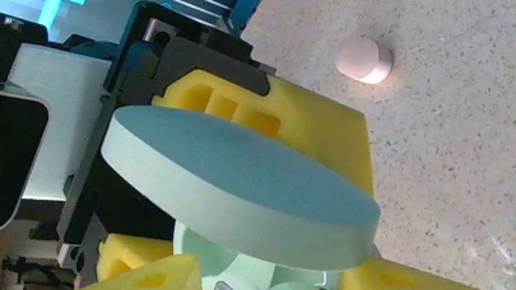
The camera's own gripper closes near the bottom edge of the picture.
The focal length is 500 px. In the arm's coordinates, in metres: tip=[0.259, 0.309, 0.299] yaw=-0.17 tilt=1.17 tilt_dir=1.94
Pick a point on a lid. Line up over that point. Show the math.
Lid: pixel (258, 197)
Going straight down, the gripper lands at: (288, 280)
Offset right in the picture: about 0.017 m, after correcting for the viewing angle (in raw pixels, the point is left of the landing spot)
Offset up in the picture: about 0.010 m
Picture right, in the arm's axes = (cos(yaw), sin(yaw)) = (cos(-0.17), sin(-0.17)) = (0.986, -0.169)
Picture up, in the arm's axes = (-sin(yaw), cos(yaw)) = (0.169, 0.986)
Move = offset right * picture right + offset up * picture up = 0.017 * (0.986, -0.169) + 0.010 * (0.169, 0.986) = (0.018, 0.007) m
New position = tip + move = (0.259, 0.309) + (0.018, 0.007) = (0.277, 0.316) m
Length of the move = sqrt(0.018^2 + 0.007^2) = 0.019 m
Lined up before moving (within 0.02 m)? 0.019 < 0.02, so yes
